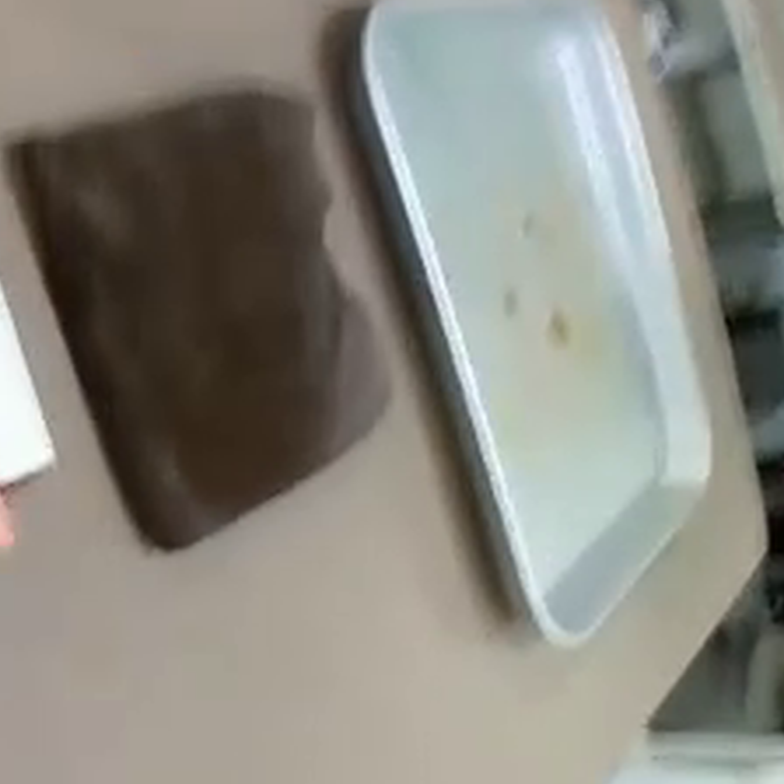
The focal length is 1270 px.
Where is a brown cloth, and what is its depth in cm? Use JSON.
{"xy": [218, 341], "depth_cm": 49.9}
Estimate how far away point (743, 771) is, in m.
0.94
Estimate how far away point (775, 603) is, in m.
2.02
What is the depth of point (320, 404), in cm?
54.2
